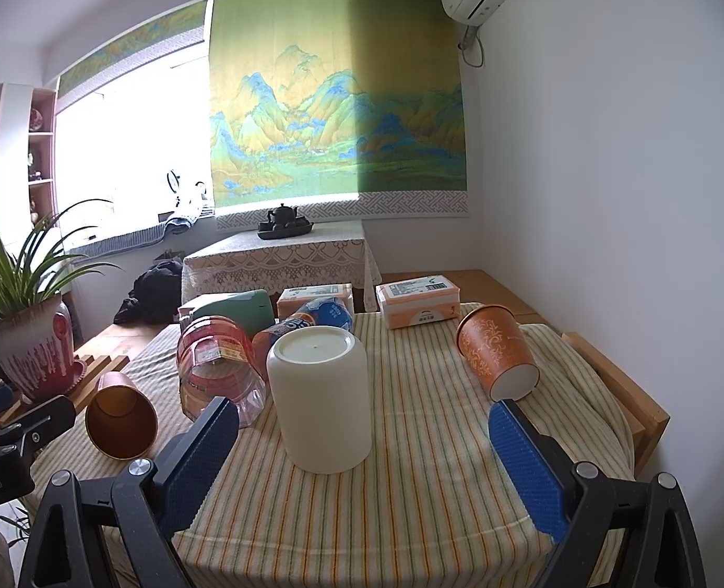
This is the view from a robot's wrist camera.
Operator: Tell me how far into the scene the white cup at (322, 399) sits, measured from the camera.
Robot: 19.9cm.
Operator: What's the distance to the orange paper cup at (497, 358) from the camera position?
Robot: 26.9cm.
Operator: What's the depth to the spot at (336, 267)?
Robot: 113.3cm.
